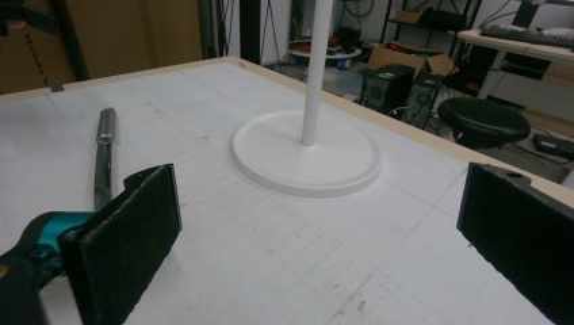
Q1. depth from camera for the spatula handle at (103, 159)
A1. 13.8 inches.

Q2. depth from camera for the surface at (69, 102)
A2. 19.9 inches.

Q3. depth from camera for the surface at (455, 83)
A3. 104.4 inches.

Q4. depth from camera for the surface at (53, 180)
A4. 13.1 inches.

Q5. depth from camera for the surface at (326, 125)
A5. 18.1 inches.

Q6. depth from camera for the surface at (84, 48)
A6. 57.8 inches.

